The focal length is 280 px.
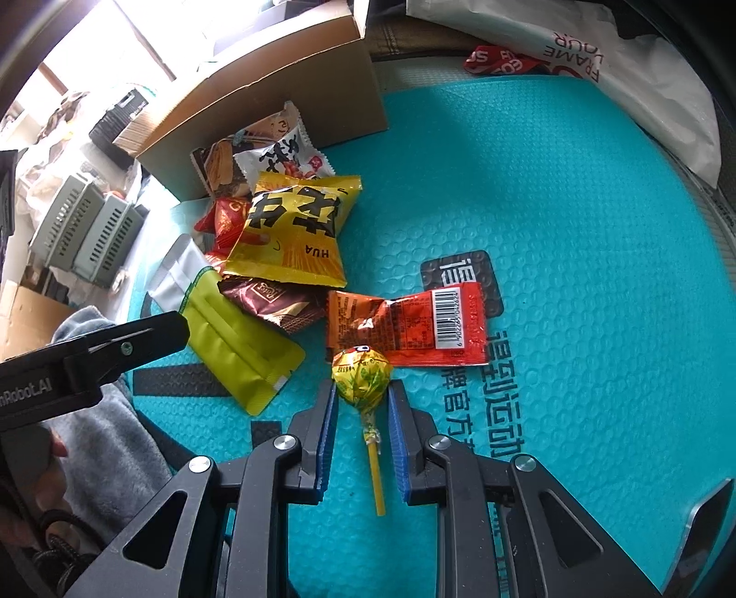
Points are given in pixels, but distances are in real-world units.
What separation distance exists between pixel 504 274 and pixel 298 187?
0.12 m

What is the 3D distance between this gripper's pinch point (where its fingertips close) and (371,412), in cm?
1.8

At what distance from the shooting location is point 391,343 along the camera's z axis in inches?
5.31

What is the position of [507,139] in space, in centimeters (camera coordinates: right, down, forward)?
(11.0, -13.4, 16.6)

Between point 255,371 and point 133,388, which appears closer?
point 255,371

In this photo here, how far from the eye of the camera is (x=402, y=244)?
0.512 feet

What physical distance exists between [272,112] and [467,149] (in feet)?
0.49

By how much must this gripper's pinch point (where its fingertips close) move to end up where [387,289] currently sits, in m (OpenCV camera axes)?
(0.012, -0.050, 0.020)

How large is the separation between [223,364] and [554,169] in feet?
0.83

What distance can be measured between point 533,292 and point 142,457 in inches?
10.66

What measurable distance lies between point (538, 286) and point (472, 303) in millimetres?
42

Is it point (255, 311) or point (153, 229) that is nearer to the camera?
point (255, 311)

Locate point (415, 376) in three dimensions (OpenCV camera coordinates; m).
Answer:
(0.025, 0.029, 0.130)

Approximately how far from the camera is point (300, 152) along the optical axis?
0.499 ft

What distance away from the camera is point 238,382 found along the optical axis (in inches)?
5.95

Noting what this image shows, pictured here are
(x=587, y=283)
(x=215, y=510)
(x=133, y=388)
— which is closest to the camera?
(x=215, y=510)

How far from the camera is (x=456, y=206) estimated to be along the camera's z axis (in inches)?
6.14

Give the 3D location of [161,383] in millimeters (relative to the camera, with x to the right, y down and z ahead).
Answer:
(-159, 54, 178)

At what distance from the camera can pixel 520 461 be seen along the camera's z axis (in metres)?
0.06

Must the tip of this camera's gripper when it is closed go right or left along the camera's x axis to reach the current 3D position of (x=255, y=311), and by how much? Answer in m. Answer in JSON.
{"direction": "left", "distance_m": 0.057}

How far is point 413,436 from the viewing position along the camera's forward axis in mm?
79

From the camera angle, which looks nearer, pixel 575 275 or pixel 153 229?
pixel 575 275

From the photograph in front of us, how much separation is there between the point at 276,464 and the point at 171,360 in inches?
6.69

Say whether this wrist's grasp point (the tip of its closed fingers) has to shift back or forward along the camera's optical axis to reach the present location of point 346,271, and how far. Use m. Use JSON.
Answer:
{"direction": "forward", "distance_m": 0.031}

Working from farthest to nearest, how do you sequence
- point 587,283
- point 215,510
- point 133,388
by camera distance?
point 133,388 > point 587,283 > point 215,510

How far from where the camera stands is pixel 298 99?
16.2cm

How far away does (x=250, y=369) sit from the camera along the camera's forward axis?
0.496ft
